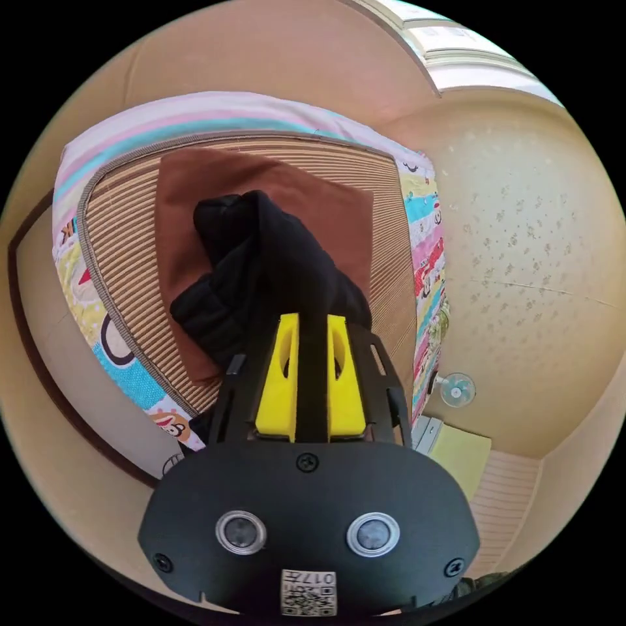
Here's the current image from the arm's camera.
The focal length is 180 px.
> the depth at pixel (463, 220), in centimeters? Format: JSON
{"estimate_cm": 81.4}
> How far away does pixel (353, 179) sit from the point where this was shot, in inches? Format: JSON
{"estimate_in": 12.6}
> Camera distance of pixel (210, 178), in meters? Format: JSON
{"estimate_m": 0.137}
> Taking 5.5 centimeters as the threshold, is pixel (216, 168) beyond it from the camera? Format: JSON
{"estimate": true}
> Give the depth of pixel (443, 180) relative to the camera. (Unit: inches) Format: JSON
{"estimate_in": 29.4}
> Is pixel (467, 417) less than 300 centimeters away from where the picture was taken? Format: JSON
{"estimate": true}
